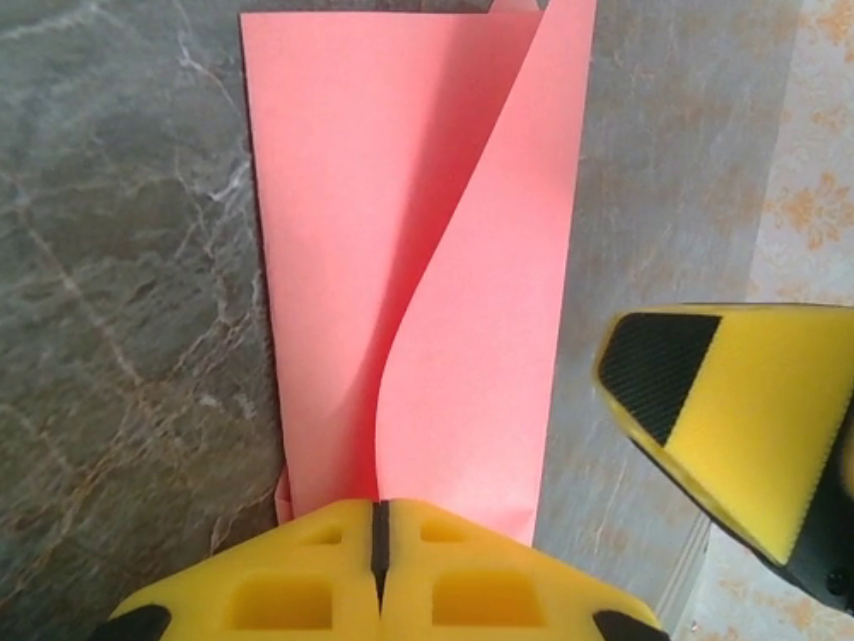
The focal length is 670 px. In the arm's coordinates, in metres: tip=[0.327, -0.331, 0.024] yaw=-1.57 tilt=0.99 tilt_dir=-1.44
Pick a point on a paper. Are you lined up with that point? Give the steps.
Paper: at (419, 134)
Going straight down, the gripper lands at: (320, 508)
Error right in the picture ≈ 0.020 m
Error up in the picture ≈ 0.052 m
Picture right, in the arm's axes = (cos(yaw), sin(yaw)) = (cos(-1.57), sin(-1.57)) = (0.001, -1.000)
Picture up, in the arm's axes = (-sin(yaw), cos(yaw)) = (1.000, 0.001)
Move = error right × picture right + error up × picture up = 0.020 × (0.001, -1.000) + 0.052 × (1.000, 0.001) = (0.052, -0.020) m
Target = tip + move = (0.327, -0.331) + (0.052, -0.020) = (0.379, -0.351) m
Length of the move = √(0.052² + (-0.020)²) = 0.056 m
Lined up (within 0.02 m)? 0.056 ≥ 0.02, so no
